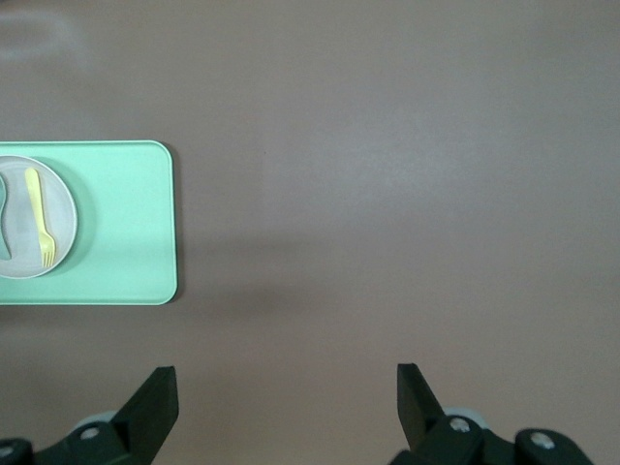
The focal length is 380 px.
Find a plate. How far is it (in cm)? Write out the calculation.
Position in the image: (63, 208)
Edge pixels: (38, 162), (38, 275)
Span in pixels = 275 - 162 = 113 px
Actual span ≈ 18.4 cm
Depth = focal length · actual span / span in pixels = 380 · 18.4 / 113 = 61.9 cm
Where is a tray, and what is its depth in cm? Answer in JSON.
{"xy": [127, 222], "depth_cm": 60.6}
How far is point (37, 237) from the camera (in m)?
0.607
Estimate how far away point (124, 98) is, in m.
0.589
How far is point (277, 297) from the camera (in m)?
0.615
